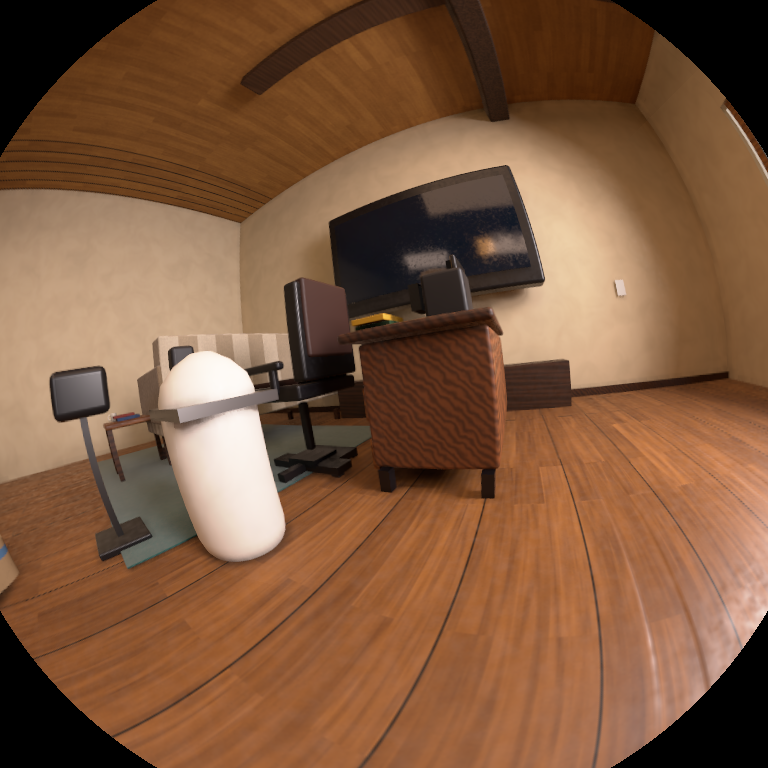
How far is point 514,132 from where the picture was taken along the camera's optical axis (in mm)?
2205

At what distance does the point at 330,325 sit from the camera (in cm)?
152.7

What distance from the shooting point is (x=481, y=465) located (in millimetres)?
1080

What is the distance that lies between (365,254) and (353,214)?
0.67 metres

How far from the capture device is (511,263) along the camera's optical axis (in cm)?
231.4

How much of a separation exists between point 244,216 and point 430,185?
14.111 feet

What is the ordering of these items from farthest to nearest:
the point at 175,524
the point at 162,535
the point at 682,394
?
the point at 682,394
the point at 175,524
the point at 162,535

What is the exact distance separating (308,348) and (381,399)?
474 mm

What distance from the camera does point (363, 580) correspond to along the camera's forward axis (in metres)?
0.67

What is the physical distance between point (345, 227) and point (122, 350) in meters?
3.85

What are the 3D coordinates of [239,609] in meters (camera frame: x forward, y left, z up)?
(0.511, 0.426, -0.664)

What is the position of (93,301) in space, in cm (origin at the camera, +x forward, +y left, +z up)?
(217.7, 436.1, 123.9)

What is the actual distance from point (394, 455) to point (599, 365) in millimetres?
2686

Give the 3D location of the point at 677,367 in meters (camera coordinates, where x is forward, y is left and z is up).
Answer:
(1.819, -3.510, 0.197)

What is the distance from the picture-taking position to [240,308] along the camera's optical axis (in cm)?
488.7

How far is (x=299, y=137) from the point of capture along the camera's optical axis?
2721 mm

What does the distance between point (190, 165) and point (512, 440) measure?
5596 mm

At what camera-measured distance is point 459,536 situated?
826 mm

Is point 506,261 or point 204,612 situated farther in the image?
point 506,261

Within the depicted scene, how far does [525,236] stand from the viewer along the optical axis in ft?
7.25

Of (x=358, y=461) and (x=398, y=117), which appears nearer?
(x=358, y=461)

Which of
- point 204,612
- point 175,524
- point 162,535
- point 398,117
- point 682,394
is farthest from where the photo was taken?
point 398,117

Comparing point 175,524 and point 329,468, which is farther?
point 329,468
